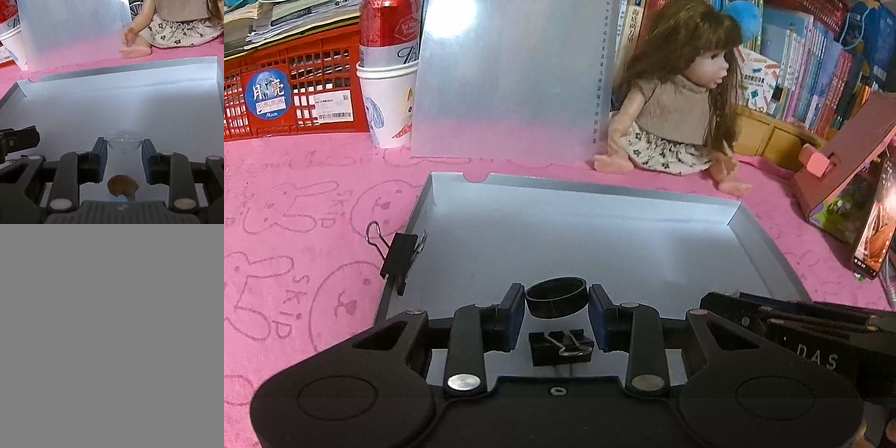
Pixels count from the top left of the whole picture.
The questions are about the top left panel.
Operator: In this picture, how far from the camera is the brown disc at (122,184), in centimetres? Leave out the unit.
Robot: 15.9
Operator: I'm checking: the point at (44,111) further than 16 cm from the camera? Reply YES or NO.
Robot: YES
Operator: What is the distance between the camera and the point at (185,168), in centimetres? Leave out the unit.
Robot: 8.0
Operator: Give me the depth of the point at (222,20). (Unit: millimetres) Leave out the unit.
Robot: 260
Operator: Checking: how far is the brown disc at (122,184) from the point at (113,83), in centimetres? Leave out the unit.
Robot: 14.7
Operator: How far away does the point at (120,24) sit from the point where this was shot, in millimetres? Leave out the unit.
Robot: 348
